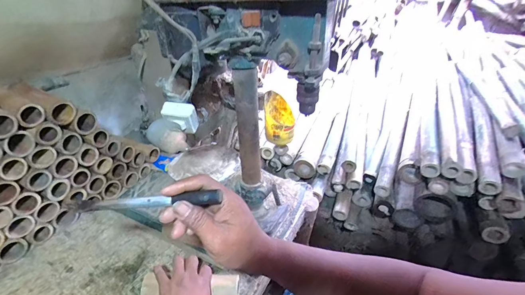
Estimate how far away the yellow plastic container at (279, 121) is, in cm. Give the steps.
Edges: (275, 92), (278, 146)
Physical size ~ 16.6 cm
Size in pixels = sqrt((278 - 275)**2 + (146 - 92)**2) = 54 px
Focal length ~ 280 px
Depth = focal length * physical size / size in pixels = 280 * 16.6 / 54 = 86.1 cm
